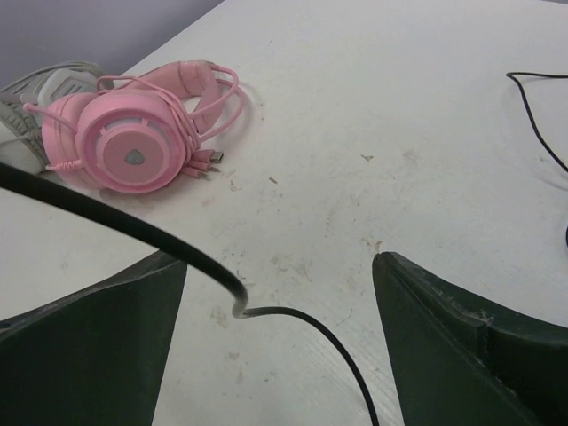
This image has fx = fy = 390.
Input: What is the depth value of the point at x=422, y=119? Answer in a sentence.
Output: It's 366 mm away.
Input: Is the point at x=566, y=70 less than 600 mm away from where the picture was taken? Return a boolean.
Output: True
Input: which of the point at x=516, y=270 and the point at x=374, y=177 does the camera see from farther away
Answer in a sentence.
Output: The point at x=374, y=177 sits farther back.
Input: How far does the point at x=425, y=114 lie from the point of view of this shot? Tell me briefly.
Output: Estimated at 369 mm.
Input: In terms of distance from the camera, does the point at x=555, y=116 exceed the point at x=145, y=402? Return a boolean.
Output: True
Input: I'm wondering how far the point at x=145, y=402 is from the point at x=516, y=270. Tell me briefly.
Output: Close to 250 mm.
